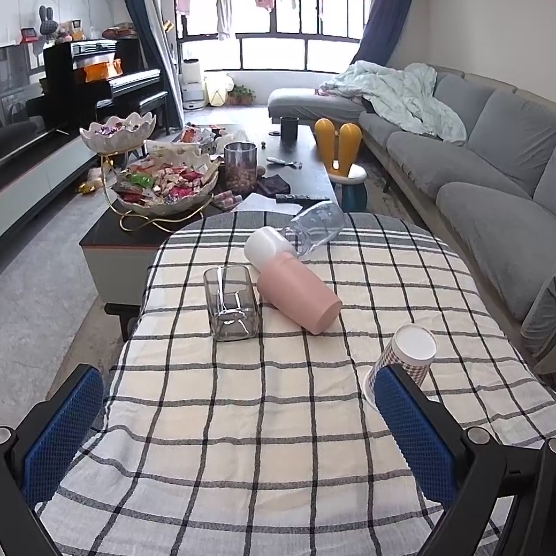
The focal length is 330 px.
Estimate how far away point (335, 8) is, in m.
3.326
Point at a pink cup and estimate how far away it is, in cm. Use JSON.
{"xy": [288, 285], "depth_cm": 42.9}
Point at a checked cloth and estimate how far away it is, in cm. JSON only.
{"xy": [237, 471], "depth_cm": 29.1}
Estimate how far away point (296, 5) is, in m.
3.321
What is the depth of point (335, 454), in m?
0.299
